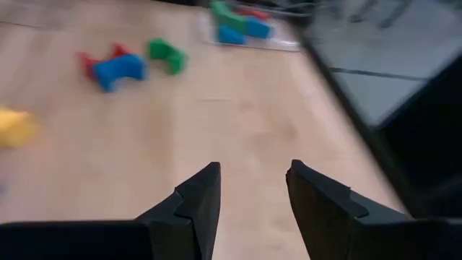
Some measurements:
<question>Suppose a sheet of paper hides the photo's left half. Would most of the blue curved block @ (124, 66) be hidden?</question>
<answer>yes</answer>
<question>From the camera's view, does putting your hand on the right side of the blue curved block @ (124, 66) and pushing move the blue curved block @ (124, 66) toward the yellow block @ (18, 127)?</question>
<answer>yes</answer>
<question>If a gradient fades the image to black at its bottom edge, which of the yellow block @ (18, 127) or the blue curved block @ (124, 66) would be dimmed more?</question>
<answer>the yellow block</answer>
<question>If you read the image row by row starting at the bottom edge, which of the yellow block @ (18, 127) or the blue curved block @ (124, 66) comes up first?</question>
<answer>the yellow block</answer>
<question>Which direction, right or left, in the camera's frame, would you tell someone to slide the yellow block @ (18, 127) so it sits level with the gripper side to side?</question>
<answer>right</answer>
